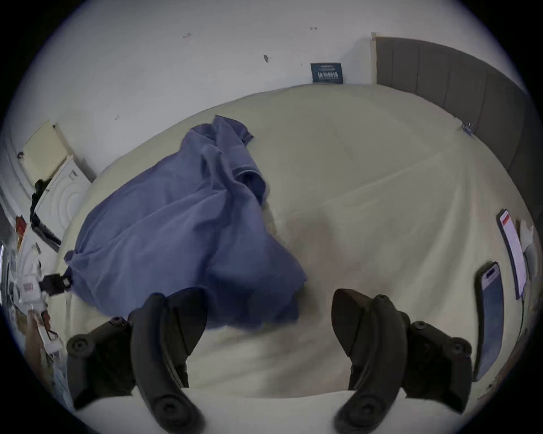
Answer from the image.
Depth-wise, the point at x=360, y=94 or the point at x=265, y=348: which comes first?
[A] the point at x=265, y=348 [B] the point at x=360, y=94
A
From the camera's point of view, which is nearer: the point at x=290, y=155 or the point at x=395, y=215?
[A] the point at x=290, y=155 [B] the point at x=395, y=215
B
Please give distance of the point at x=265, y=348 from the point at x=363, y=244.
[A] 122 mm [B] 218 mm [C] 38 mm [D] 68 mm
A
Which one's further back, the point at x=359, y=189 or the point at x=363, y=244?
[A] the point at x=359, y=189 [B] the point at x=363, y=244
A
